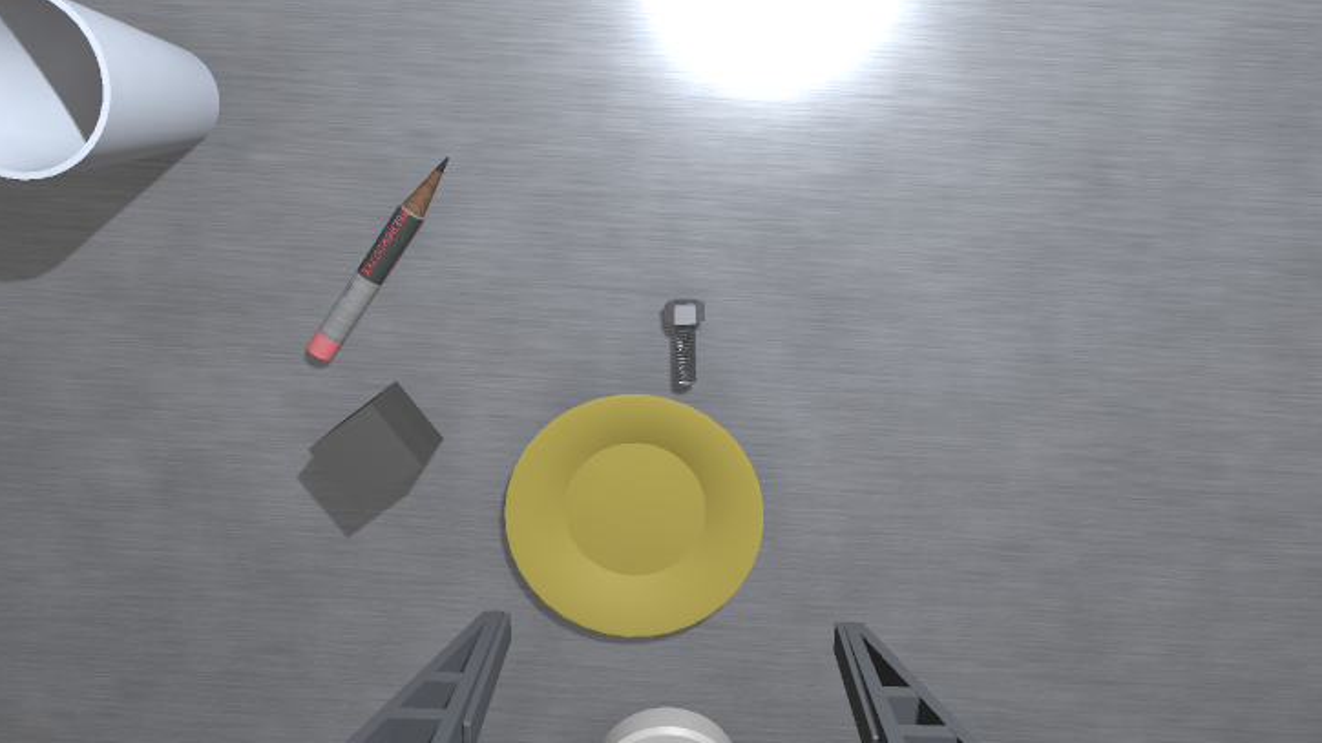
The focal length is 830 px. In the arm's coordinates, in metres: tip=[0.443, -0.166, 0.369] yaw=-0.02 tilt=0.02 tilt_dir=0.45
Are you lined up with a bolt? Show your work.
Bolt: pixel (685, 334)
Where the gripper would land: (665, 341)
Error right in the image ≈ 0.011 m
Error up in the image ≈ 0.007 m
Image right, in the arm's axes = (cos(yaw), sin(yaw)) = (cos(-0.02), sin(-0.02)) = (1.000, -0.020)
Image up, in the arm's axes = (-sin(yaw), cos(yaw)) = (0.020, 1.000)
Move = error right · image right + error up · image up = 0.011 · (1.000, -0.020) + 0.007 · (0.020, 1.000) = (0.011, 0.007) m
New position = tip + move = (0.443, -0.166) + (0.011, 0.007) = (0.454, -0.159) m
Distance to move = √(0.011² + 0.007²) = 0.013 m
Lined up (within 0.02 m)? 0.013 < 0.02, so yes
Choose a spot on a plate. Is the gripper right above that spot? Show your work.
Plate: pixel (634, 515)
Where the gripper would land: (665, 341)
Error right in the image ≈ -0.016 m
Error up in the image ≈ -0.101 m
Image right, in the arm's axes = (cos(yaw), sin(yaw)) = (cos(-0.02), sin(-0.02)) = (1.000, -0.020)
Image up, in the arm's axes = (-sin(yaw), cos(yaw)) = (0.020, 1.000)
Move = error right · image right + error up · image up = -0.016 · (1.000, -0.020) + (-0.101) · (0.020, 1.000) = (-0.018, -0.101) m
New position = tip + move = (0.443, -0.166) + (-0.018, -0.101) = (0.425, -0.267) m
Distance to move = √((-0.018)² + (-0.101)²) = 0.103 m
Lined up (within 0.02 m)? 0.103 ≥ 0.02, so no
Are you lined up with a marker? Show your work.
Marker: pixel (375, 269)
Where the gripper would land: (665, 341)
Error right in the image ≈ -0.155 m
Error up in the image ≈ 0.041 m
Image right, in the arm's axes = (cos(yaw), sin(yaw)) = (cos(-0.02), sin(-0.02)) = (1.000, -0.020)
Image up, in the arm's axes = (-sin(yaw), cos(yaw)) = (0.020, 1.000)
Move = error right · image right + error up · image up = -0.155 · (1.000, -0.020) + 0.041 · (0.020, 1.000) = (-0.154, 0.044) m
New position = tip + move = (0.443, -0.166) + (-0.154, 0.044) = (0.289, -0.122) m
Distance to move = √((-0.154)² + 0.044²) = 0.160 m
Lined up (within 0.02 m)? 0.160 ≥ 0.02, so no
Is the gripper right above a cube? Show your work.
Cube: pixel (377, 446)
Where the gripper would land: (665, 341)
Error right in the image ≈ -0.149 m
Error up in the image ≈ -0.048 m
Image right, in the arm's axes = (cos(yaw), sin(yaw)) = (cos(-0.02), sin(-0.02)) = (1.000, -0.020)
Image up, in the arm's axes = (-sin(yaw), cos(yaw)) = (0.020, 1.000)
Move = error right · image right + error up · image up = -0.149 · (1.000, -0.020) + (-0.048) · (0.020, 1.000) = (-0.150, -0.045) m
New position = tip + move = (0.443, -0.166) + (-0.150, -0.045) = (0.293, -0.211) m
Distance to move = √((-0.150)² + (-0.045)²) = 0.157 m
Lined up (within 0.02 m)? 0.157 ≥ 0.02, so no
